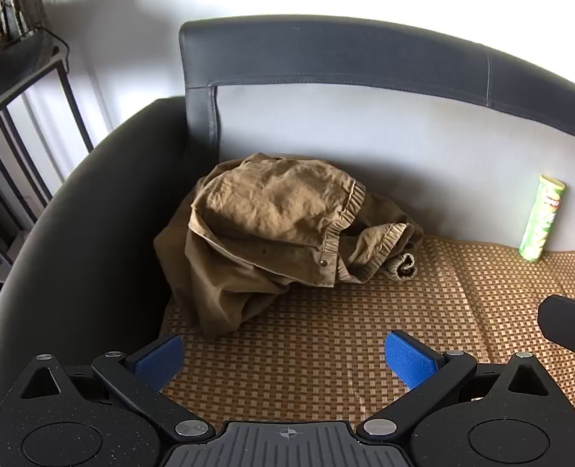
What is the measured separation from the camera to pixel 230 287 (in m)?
0.432

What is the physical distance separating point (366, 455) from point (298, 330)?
17.46 inches

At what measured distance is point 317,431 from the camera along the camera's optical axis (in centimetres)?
5.8

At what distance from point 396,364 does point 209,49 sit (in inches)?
23.68

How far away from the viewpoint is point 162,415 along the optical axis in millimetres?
62

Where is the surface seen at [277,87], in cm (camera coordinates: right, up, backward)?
(-1.7, 27.1, -54.6)

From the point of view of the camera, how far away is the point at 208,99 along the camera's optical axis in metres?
0.575

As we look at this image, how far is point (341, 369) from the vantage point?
1.424 ft

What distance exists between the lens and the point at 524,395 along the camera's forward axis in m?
0.059

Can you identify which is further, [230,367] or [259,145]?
[259,145]

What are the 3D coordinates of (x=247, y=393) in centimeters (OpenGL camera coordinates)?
(-5.5, -22.4, -40.6)

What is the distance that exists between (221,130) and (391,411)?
2.045 ft

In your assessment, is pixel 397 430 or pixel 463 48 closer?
pixel 397 430

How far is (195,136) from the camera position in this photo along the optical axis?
62.6 centimetres

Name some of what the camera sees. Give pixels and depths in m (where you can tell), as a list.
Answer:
- crumpled tan garment (273, 233): 0.471 m
- woven brown mat (329, 332): 0.478 m
- dark sofa armrest (93, 225)

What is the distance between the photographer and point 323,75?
0.525 metres

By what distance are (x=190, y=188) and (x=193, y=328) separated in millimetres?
296

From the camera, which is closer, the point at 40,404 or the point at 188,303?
the point at 40,404
